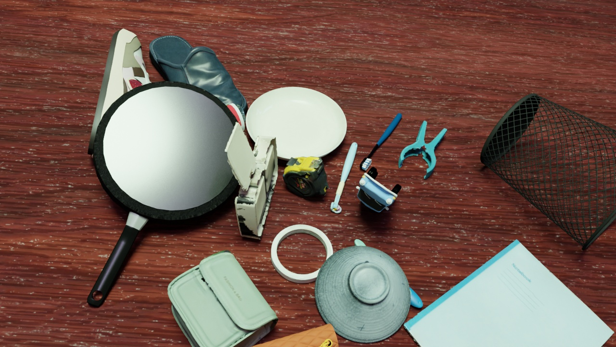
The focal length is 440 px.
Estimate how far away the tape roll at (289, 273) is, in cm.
66.5
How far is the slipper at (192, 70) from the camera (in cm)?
84.8
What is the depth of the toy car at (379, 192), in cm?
67.7
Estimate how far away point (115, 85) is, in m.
0.740
